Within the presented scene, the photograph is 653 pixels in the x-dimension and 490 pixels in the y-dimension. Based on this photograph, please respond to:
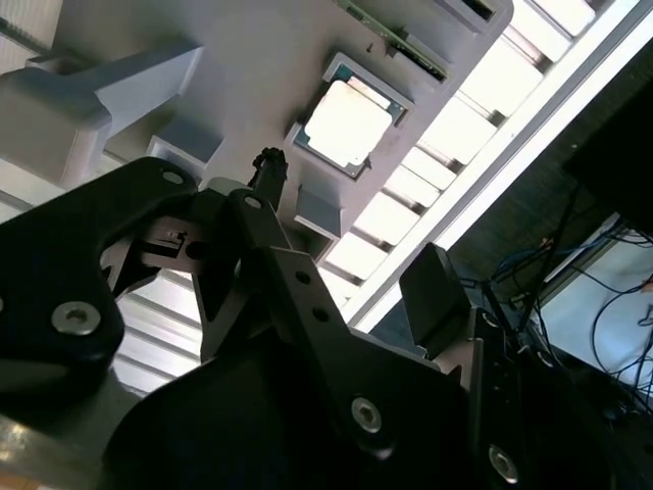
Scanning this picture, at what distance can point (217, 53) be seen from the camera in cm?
23.8

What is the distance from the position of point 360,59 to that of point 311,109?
0.04 m

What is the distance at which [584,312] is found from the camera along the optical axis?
127.3 cm

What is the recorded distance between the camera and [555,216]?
1.24 m

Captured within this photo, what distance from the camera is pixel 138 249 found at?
0.324 feet

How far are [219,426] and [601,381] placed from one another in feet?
6.20

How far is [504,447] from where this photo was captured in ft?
0.24

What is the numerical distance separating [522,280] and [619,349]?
0.47m

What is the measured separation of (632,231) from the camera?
109.0cm

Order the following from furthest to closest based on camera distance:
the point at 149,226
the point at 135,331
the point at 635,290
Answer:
the point at 635,290, the point at 135,331, the point at 149,226

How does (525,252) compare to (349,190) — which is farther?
(525,252)

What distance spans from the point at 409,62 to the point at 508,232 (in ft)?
3.90

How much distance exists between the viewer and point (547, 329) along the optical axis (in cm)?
131.3

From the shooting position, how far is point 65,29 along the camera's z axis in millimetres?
234

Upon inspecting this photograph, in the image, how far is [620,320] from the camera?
129.1cm

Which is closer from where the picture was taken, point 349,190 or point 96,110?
point 96,110

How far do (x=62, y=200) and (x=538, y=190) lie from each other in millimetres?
1318

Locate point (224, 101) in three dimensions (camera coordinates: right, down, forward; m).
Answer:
(-0.063, -0.088, 0.253)

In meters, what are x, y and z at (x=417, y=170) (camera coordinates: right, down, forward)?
(0.065, -0.050, 0.284)

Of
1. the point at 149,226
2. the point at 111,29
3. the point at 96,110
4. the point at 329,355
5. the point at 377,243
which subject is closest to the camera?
the point at 329,355

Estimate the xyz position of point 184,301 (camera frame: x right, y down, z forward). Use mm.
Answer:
(-122, 52, 348)

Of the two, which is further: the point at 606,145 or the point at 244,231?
the point at 606,145

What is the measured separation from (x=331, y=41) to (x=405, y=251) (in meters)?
0.16
